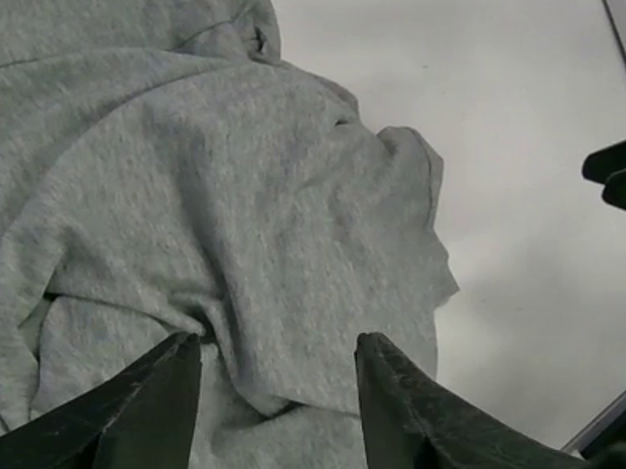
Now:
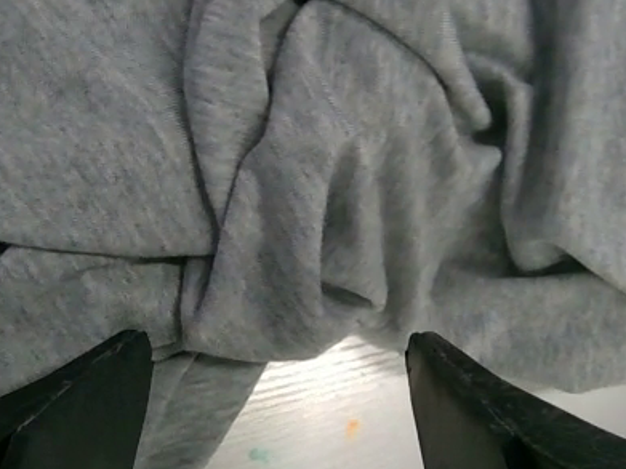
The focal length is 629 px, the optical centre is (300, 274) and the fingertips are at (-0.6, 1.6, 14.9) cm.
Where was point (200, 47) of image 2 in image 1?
out of view
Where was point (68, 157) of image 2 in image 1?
out of view
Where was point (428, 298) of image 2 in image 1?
[211, 455]
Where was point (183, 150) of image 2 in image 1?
out of view
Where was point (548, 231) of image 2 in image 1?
[259, 386]
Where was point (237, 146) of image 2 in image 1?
[23, 398]
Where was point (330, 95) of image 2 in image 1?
[74, 351]
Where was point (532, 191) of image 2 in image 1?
[243, 364]
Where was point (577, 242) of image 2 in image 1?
[280, 387]
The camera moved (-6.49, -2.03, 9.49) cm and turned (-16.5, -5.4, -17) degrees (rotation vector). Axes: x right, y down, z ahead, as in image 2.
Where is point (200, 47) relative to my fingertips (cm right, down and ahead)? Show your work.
In image 1: out of view, so can't triangulate
Depth by eye: about 14.0 cm
Right of the camera = (x - centre x) * depth / focal length = (200 - 300) * 14.0 / 629 = -2.2 cm
Down from the camera = (y - centre y) * depth / focal length = (47 - 274) * 14.0 / 629 = -5.1 cm
Offset = (right, down, depth) - fingertips = (-2.2, -5.1, 14.0) - (-0.6, 1.6, 14.9) = (-1.6, -6.7, -0.9) cm
Between the fingers? no
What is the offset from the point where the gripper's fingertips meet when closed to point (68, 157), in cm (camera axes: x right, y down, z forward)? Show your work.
In image 1: out of view, so can't triangulate
Depth by eye: about 13.4 cm
Right of the camera = (x - centre x) * depth / focal length = (68 - 300) * 13.4 / 629 = -4.9 cm
Down from the camera = (y - centre y) * depth / focal length = (157 - 274) * 13.4 / 629 = -2.5 cm
Offset = (right, down, depth) - fingertips = (-4.9, -2.5, 13.4) - (-0.6, 1.6, 14.9) = (-4.3, -4.1, -1.5) cm
Between the fingers? no
